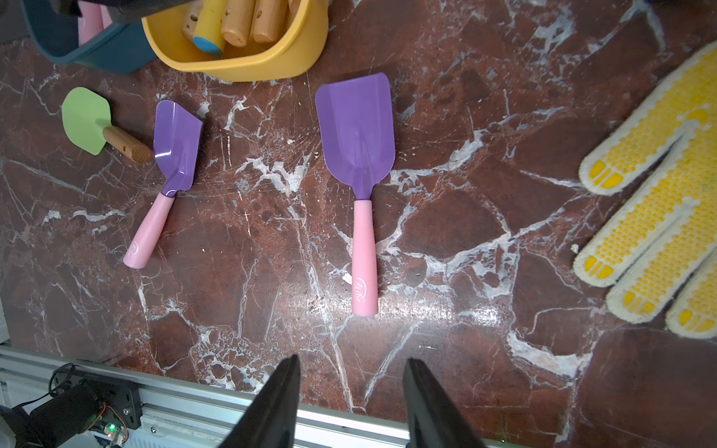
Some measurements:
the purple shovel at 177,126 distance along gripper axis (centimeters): 24.3
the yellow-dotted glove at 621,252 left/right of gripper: right
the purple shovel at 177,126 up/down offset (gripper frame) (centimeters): up: 5.3
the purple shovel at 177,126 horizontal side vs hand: left
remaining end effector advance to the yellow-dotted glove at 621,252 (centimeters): 10.4
